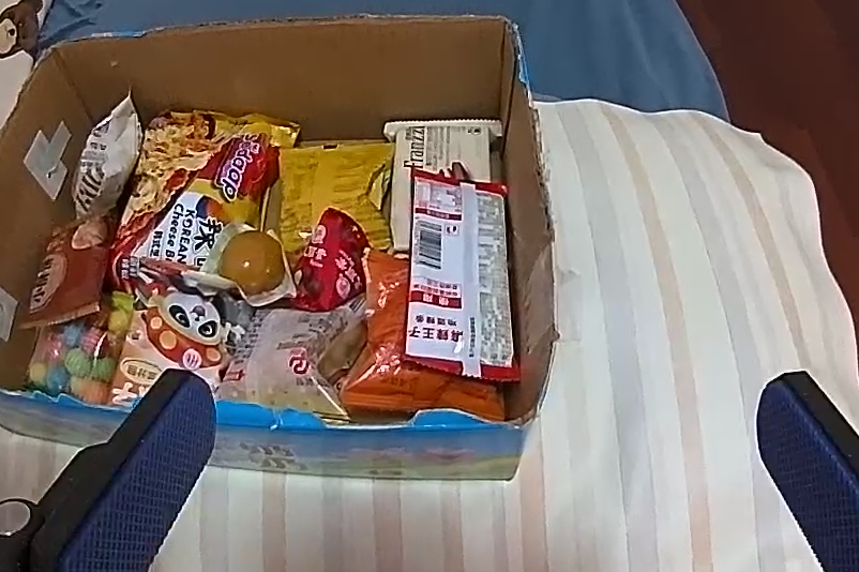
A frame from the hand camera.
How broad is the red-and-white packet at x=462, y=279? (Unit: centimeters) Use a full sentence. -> Width-wise, the red-and-white packet at x=462, y=279 comes in at 5.5 centimeters.
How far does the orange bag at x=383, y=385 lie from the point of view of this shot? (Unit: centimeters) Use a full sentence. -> The distance between the camera and the orange bag at x=383, y=385 comes out to 32.0 centimeters.
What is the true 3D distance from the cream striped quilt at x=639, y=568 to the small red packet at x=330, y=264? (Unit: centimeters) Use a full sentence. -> The distance separating the cream striped quilt at x=639, y=568 and the small red packet at x=330, y=264 is roughly 24.7 centimeters.
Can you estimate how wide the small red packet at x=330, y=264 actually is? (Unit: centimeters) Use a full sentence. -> In reality, the small red packet at x=330, y=264 is 3.9 centimeters wide.
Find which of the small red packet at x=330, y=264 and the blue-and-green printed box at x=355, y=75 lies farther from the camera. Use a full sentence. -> Ranking the small red packet at x=330, y=264 and the blue-and-green printed box at x=355, y=75 by depth, the farther comes out as the blue-and-green printed box.
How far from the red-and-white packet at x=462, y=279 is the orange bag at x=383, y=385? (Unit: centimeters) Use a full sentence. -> The straight-line distance between the orange bag at x=383, y=385 and the red-and-white packet at x=462, y=279 is 7.2 centimeters.
